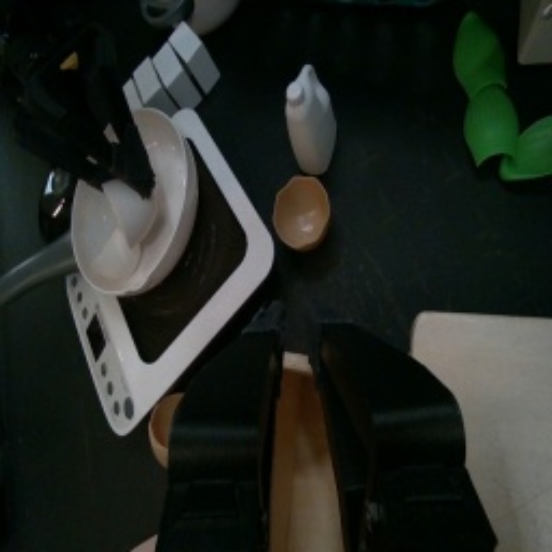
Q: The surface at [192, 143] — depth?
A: Its depth is about 0.300 meters.
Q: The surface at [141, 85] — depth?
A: Its depth is about 0.329 meters.
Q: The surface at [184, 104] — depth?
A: Its depth is about 0.340 meters.
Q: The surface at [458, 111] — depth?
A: Its depth is about 0.253 meters.
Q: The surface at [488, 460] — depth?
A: Its depth is about 0.119 meters.
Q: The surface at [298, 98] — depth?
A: Its depth is about 0.229 meters.
